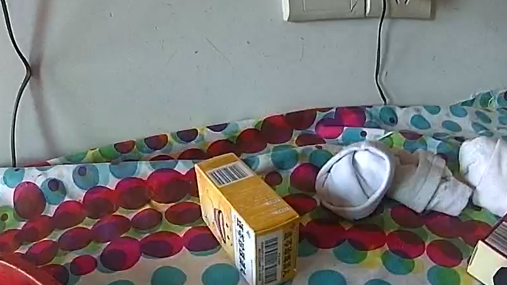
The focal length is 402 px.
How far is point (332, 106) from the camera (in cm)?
40.8
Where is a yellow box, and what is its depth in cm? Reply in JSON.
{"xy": [246, 229], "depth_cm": 22.6}
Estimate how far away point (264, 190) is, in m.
0.247
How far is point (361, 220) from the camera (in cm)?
29.0
